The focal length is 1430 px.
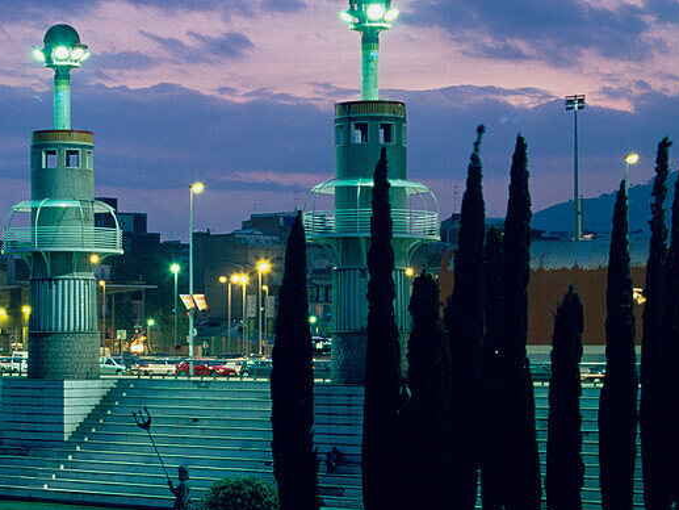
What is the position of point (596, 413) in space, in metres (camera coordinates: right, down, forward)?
(7.63, 4.73, 43.39)

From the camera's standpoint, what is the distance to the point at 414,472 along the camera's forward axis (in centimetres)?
3301

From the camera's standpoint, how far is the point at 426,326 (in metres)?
34.1

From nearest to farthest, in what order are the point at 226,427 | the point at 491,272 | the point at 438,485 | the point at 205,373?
the point at 438,485
the point at 491,272
the point at 226,427
the point at 205,373

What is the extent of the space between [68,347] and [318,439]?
467 inches

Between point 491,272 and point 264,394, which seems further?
point 264,394

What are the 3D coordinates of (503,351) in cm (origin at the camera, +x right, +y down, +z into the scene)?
(405, 241, 3602)

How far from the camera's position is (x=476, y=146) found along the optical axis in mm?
38940

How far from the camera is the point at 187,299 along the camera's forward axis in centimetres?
6765

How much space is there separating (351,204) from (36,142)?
44.4 feet

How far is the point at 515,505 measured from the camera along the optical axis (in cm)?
3540

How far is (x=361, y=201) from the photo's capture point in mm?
47626

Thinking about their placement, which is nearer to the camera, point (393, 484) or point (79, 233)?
point (393, 484)

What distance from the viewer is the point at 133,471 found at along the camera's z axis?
47526 millimetres

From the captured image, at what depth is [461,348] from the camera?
37148mm

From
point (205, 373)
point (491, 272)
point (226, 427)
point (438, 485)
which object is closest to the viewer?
point (438, 485)

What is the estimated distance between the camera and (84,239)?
5288 cm

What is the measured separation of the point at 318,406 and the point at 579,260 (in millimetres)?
21274

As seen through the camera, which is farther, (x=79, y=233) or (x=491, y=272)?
(x=79, y=233)

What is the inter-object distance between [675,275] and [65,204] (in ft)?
83.4

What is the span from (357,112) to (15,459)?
17.6 metres

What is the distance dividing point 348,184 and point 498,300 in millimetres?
11250

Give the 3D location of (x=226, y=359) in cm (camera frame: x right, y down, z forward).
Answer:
(-563, 521, 7102)
